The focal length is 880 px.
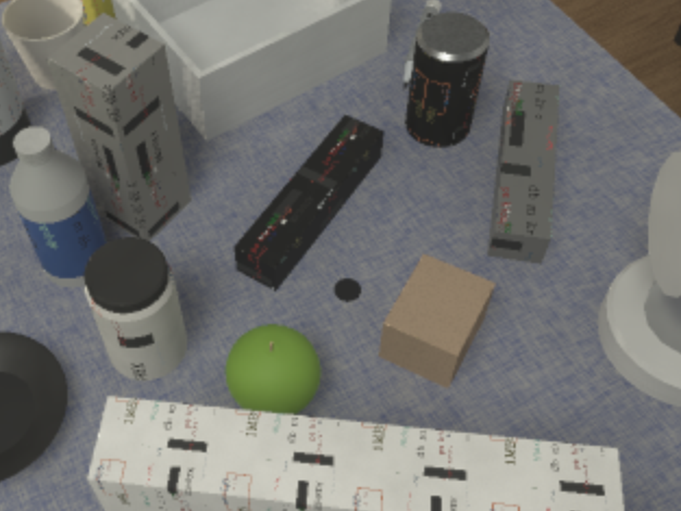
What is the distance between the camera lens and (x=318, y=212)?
810mm

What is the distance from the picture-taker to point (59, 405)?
0.710 meters

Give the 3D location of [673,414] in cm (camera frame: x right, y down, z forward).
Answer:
(26.7, 12.9, 74.8)

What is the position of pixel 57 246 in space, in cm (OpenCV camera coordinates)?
(-24.6, -0.8, 74.6)

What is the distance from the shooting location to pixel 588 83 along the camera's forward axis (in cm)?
96.9

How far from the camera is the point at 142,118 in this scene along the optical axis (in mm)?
724

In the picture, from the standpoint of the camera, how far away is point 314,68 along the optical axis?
0.936m

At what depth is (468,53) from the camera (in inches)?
32.05

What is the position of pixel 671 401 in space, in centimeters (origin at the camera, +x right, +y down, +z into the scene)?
(26.4, 11.8, 74.4)

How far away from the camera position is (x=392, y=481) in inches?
19.66

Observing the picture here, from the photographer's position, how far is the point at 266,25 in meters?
1.012

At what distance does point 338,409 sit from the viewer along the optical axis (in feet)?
2.420
